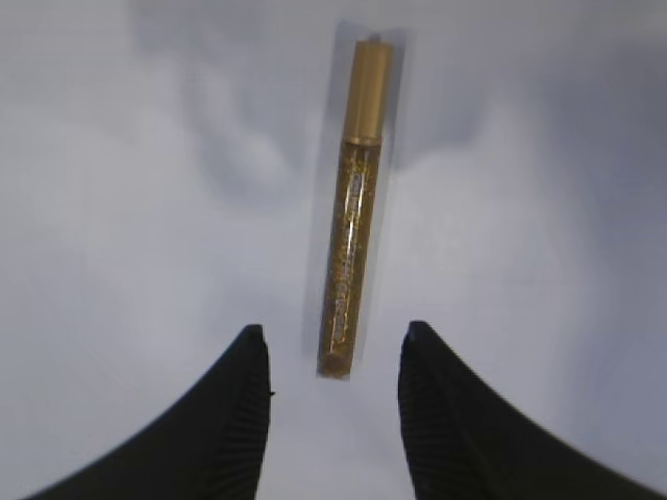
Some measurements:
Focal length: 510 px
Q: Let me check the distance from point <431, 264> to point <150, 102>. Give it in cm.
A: 12.1
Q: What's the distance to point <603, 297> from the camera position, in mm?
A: 191
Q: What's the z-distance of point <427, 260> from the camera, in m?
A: 0.196
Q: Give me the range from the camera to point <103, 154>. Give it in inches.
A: 7.8
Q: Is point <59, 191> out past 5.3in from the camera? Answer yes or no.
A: Yes.
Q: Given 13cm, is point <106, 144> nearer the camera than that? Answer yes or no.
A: No.
